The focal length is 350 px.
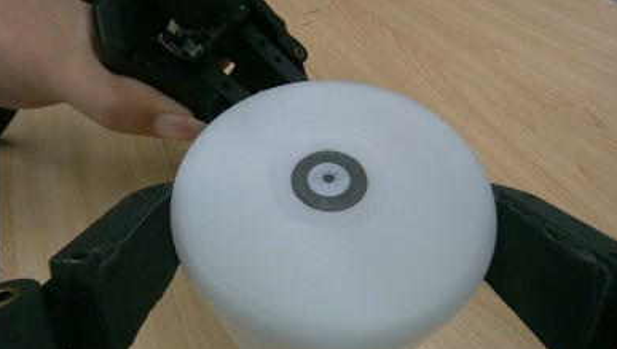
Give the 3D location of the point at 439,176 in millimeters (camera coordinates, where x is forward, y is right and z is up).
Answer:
(81, 30, 0)

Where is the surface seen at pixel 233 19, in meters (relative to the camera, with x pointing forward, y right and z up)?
(0.146, -0.032, 0.066)

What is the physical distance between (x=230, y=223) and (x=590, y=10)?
0.46m

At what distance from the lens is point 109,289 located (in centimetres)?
5.9

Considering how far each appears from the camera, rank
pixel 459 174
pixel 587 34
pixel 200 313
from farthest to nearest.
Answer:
pixel 587 34 → pixel 200 313 → pixel 459 174

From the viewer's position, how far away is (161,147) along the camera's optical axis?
0.26 m

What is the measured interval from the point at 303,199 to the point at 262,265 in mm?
17

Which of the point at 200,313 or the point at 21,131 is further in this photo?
the point at 21,131

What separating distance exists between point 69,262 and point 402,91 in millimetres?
281

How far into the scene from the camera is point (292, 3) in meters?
0.39

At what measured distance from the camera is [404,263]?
6.8 centimetres

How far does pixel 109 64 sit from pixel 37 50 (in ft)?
0.11

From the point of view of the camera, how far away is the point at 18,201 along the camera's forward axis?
232 millimetres

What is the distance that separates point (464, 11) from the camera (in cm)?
37.4

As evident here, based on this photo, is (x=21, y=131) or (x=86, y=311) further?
(x=21, y=131)

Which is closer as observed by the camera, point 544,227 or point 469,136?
point 544,227

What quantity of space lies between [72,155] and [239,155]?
24.0 cm

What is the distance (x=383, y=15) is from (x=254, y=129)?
13.38 inches

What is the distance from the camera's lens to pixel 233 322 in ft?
0.22

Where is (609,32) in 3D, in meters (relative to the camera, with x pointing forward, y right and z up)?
(0.344, 0.289, 0.136)

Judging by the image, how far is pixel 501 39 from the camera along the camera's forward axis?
0.34 m

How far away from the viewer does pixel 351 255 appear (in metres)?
0.07

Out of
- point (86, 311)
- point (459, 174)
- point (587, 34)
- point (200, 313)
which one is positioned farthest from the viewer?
point (587, 34)
